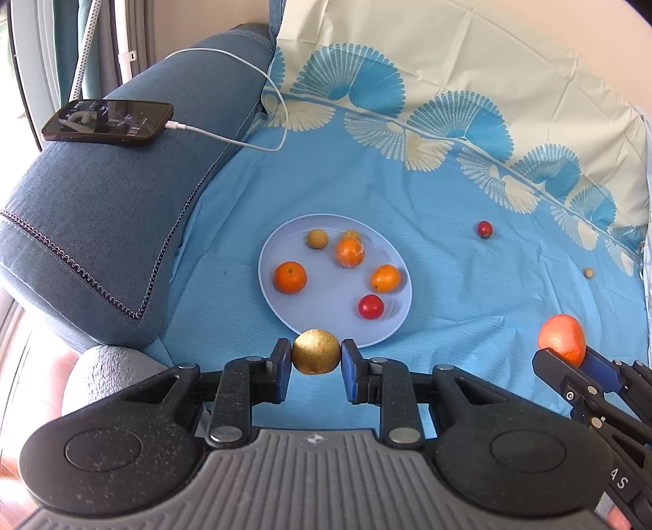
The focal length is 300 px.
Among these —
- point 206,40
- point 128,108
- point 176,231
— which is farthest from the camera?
point 206,40

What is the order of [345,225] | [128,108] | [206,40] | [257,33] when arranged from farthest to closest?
[257,33]
[206,40]
[345,225]
[128,108]

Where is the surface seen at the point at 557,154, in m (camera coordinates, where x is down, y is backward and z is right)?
(-0.298, -0.541, 0.601)

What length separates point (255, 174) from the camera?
0.464 metres

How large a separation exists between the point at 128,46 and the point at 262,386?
0.818m

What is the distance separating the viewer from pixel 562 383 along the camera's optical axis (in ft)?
0.396

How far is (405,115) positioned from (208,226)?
1.661 ft

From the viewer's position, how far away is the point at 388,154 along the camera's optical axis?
21.86 inches

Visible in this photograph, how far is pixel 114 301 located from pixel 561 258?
0.791m

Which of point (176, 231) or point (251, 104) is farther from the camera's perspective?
point (251, 104)

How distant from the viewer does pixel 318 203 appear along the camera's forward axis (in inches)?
17.78

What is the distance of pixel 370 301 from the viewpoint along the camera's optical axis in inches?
13.78

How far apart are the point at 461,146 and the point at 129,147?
64.7cm

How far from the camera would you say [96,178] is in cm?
21.6

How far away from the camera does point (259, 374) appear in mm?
102

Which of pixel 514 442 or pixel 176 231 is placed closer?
pixel 514 442

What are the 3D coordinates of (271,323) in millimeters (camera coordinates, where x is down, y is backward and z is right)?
(56, -333, -52)

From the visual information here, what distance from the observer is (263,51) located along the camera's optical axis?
50.5 cm

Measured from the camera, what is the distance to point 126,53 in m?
0.478

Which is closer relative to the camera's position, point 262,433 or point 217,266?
point 262,433

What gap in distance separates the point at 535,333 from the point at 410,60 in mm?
590

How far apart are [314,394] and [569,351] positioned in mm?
242

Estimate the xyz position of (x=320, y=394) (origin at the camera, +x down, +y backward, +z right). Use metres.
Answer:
(0.127, -0.299, 0.002)
